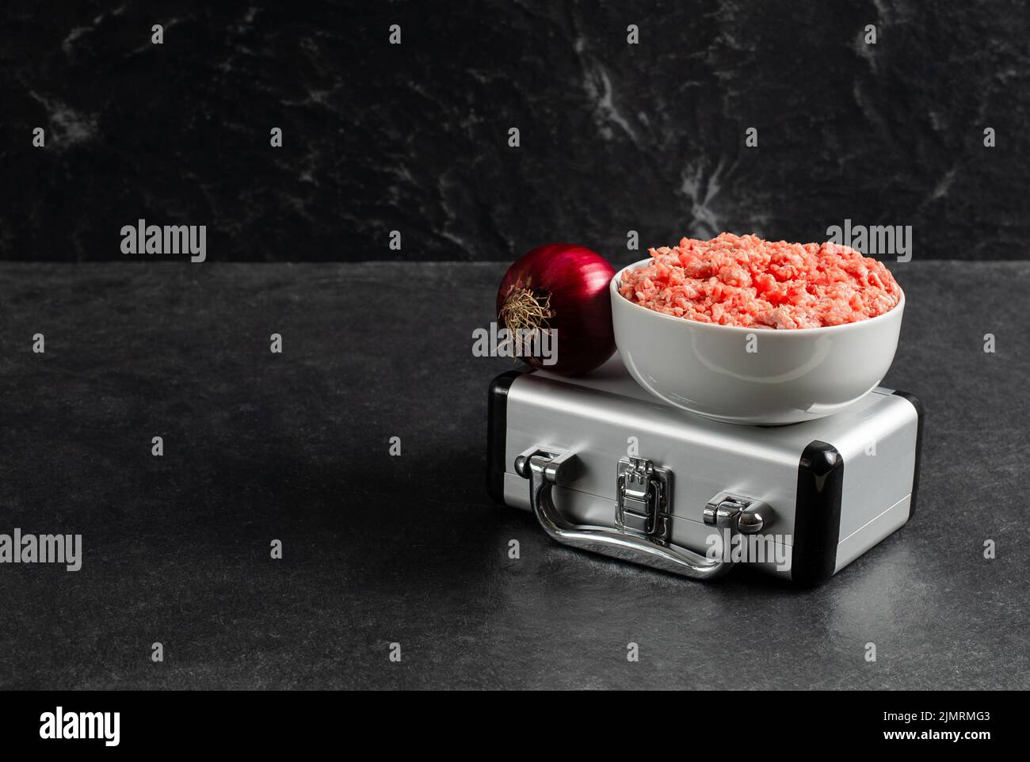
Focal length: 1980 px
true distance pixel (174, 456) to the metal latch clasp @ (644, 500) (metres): 0.339
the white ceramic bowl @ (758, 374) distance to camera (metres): 1.054
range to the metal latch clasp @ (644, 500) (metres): 1.115
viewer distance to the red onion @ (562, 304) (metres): 1.143
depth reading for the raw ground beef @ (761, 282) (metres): 1.090
